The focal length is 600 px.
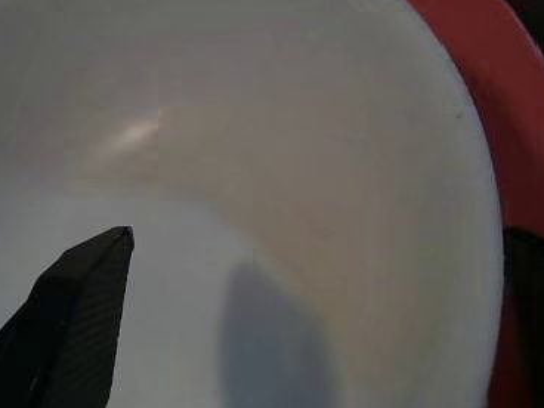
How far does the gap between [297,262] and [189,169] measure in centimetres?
4.0

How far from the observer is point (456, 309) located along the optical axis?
9.1 centimetres

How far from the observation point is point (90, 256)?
0.303 feet

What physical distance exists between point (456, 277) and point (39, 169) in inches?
4.61

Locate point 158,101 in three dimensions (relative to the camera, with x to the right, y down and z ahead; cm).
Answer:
(-3.0, -2.7, 15.8)

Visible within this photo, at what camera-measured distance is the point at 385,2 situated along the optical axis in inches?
4.18

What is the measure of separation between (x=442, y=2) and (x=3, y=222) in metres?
0.125

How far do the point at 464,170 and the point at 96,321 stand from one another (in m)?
0.061

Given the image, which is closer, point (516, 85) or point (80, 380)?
point (80, 380)

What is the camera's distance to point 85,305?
0.276 ft

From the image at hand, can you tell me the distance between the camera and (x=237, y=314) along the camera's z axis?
0.145 m

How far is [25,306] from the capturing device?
8.3 centimetres

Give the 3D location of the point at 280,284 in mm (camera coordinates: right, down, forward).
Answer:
(2, 19, 142)

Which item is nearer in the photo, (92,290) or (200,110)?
(92,290)

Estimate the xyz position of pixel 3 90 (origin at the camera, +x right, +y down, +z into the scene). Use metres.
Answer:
(-0.070, -0.029, 0.153)

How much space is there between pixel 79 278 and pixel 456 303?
55mm

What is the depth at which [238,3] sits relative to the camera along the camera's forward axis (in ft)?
0.435

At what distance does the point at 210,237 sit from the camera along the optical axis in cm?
15.4

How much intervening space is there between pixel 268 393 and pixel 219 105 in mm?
69

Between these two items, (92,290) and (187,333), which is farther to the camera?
(187,333)

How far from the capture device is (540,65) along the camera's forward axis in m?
0.129
